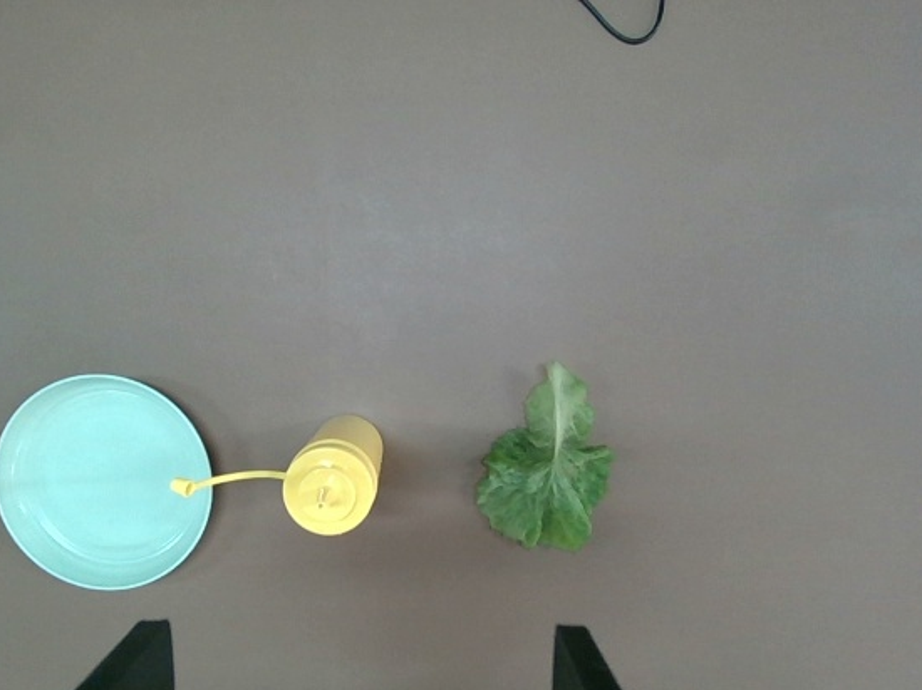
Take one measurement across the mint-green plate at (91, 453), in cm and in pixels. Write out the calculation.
Actual span ≈ 19.6 cm
Opposite edges: (102, 375), (102, 588)
Span in pixels = 588 − 375 = 213 px
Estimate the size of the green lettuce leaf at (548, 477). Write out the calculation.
Actual span ≈ 14.0 cm
Opposite edges: (512, 538), (591, 407)
Span in pixels = √((591 − 512)² + (538 − 407)²) = 153 px
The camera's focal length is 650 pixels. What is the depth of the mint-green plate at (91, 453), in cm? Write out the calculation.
Depth = focal length × actual span / span in pixels = 650 × 19.6 / 213 = 59.8 cm
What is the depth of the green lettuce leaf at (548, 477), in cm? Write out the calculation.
Depth = focal length × actual span / span in pixels = 650 × 14.0 / 153 = 59.5 cm
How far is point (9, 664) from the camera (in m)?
0.627
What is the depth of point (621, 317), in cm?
58.5
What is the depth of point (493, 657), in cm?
62.2
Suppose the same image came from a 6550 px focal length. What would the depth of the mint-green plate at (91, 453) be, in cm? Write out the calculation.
Depth = focal length × actual span / span in pixels = 6550 × 19.6 / 213 = 602.7 cm
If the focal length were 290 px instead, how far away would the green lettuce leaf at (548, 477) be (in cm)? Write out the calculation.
Depth = focal length × actual span / span in pixels = 290 × 14.0 / 153 = 26.5 cm
